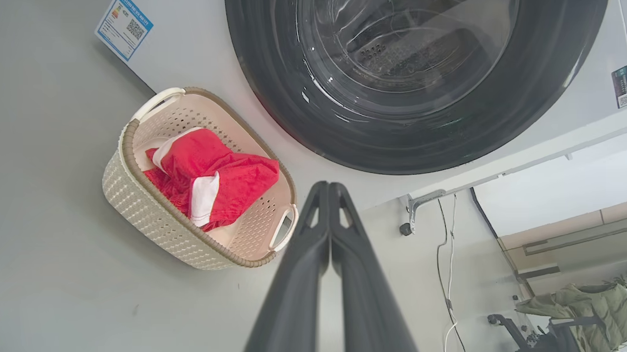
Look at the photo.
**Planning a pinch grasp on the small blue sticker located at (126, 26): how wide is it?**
About 6.8 centimeters across.

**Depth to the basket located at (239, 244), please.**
Around 46.7 centimeters.

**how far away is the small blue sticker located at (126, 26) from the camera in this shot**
Depth: 44.8 centimeters.

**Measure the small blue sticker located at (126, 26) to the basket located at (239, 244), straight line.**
39.8 centimeters

